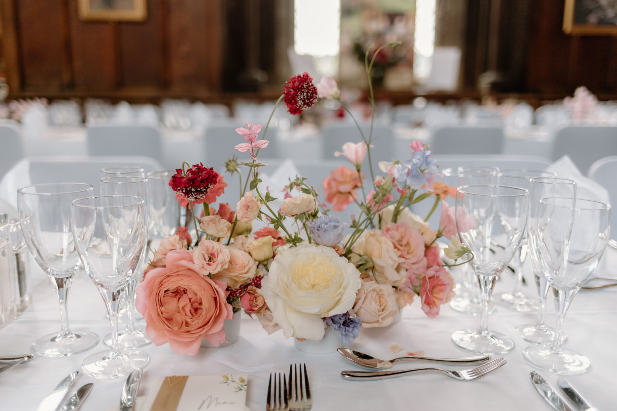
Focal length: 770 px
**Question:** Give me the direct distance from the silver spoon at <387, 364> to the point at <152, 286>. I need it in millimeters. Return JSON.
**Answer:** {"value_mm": 266}

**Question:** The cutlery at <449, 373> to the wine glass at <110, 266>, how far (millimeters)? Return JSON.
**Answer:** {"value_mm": 378}

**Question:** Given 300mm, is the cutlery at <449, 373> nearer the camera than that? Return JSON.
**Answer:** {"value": false}

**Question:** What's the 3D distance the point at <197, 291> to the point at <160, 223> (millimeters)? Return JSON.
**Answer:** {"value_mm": 270}

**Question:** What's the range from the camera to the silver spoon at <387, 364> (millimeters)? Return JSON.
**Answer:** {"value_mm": 831}

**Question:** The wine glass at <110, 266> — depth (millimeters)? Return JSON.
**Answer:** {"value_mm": 825}

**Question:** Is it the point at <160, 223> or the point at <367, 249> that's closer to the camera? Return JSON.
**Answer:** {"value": "point at <367, 249>"}

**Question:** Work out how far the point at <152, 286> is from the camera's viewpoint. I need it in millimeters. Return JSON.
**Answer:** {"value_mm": 829}

